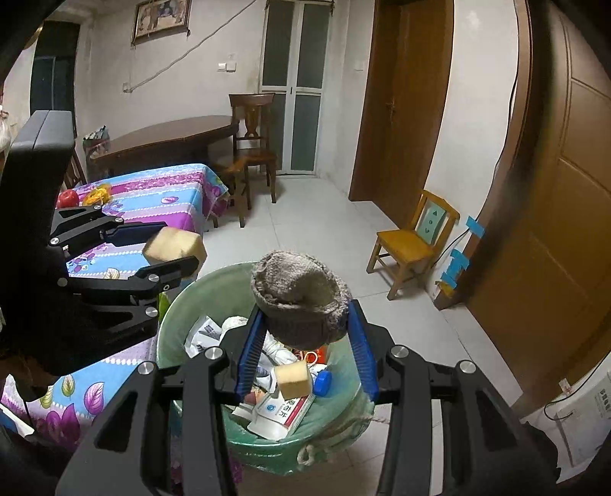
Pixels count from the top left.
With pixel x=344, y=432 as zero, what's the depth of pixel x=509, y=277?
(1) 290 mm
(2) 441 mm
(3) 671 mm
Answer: 3
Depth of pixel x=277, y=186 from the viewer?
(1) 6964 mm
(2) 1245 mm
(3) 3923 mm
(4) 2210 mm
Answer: 4
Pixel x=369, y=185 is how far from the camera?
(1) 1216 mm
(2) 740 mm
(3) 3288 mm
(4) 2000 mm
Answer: 4
